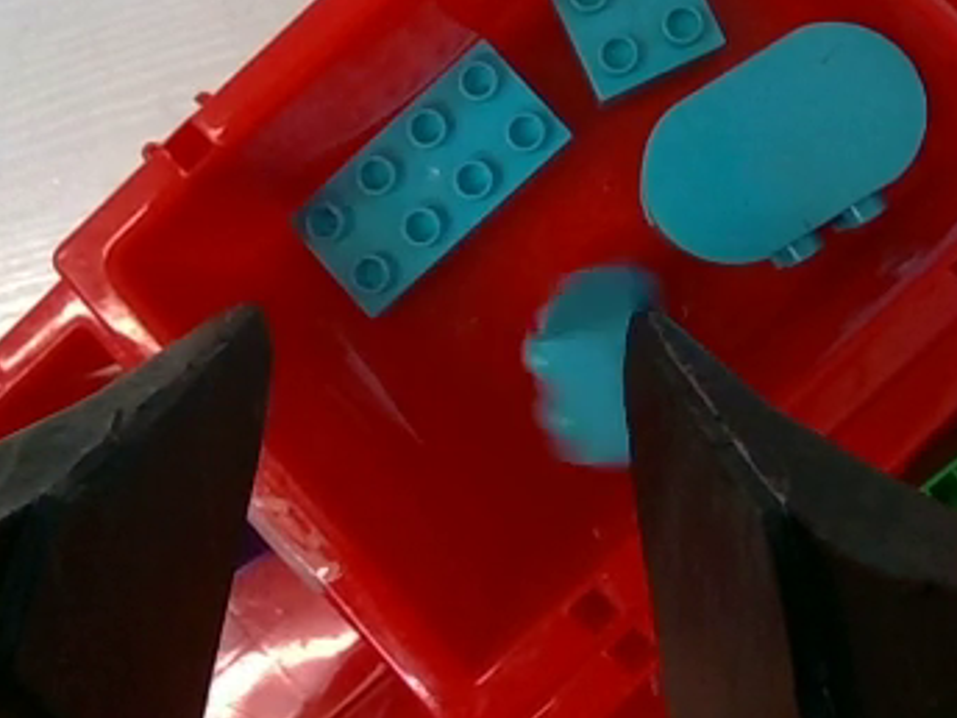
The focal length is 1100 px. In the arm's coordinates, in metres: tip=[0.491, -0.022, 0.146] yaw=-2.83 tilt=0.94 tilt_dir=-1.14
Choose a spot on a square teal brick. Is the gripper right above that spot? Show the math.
Square teal brick: at (638, 9)
Spot straight below the gripper: (541, 304)
Offset right in the image: about 0.024 m
Offset up in the image: about 0.067 m
Image right, in the arm's axes = (cos(yaw), sin(yaw)) = (cos(-2.83), sin(-2.83)) = (-0.952, -0.307)
Image up, in the arm's axes = (-sin(yaw), cos(yaw)) = (0.307, -0.952)
Move = offset right * image right + offset up * image up = 0.024 * (-0.952, -0.307) + 0.067 * (0.307, -0.952) = (-0.002, -0.071) m
New position = tip + move = (0.491, -0.022) + (-0.002, -0.071) = (0.489, -0.093) m
Distance to move = sqrt((-0.002)^2 + (-0.071)^2) = 0.071 m
Lined up (within 0.02 m)? 0.071 >= 0.02, so no
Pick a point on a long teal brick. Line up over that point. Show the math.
Long teal brick: at (435, 171)
Spot straight below the gripper: (541, 304)
Offset right in the image: about -0.022 m
Offset up in the image: about 0.031 m
Image right, in the arm's axes = (cos(yaw), sin(yaw)) = (cos(-2.83), sin(-2.83)) = (-0.952, -0.307)
Image up, in the arm's axes = (-sin(yaw), cos(yaw)) = (0.307, -0.952)
Move = offset right * image right + offset up * image up = -0.022 * (-0.952, -0.307) + 0.031 * (0.307, -0.952) = (0.030, -0.023) m
New position = tip + move = (0.491, -0.022) + (0.030, -0.023) = (0.521, -0.045) m
Distance to move = sqrt(0.030^2 + (-0.023)^2) = 0.038 m
Already lined up (within 0.02 m)? 0.038 >= 0.02, so no
